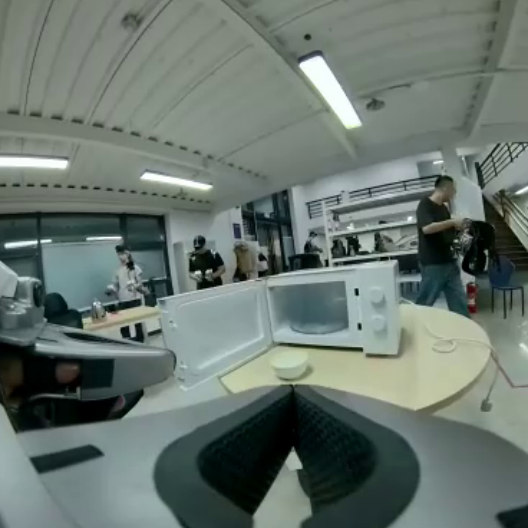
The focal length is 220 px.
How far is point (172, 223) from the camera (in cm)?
424.3
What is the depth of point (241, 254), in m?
5.290
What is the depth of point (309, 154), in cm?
342.6
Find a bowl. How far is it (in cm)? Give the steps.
Pixel: (291, 368)
Edge pixels: (270, 364), (309, 364)
Apparent size = 309 - 270 = 39 px
True size ≈ 10.2 cm
Distance = focal length * true size / apparent size = 220 * 10.2 / 39 = 57.5 cm
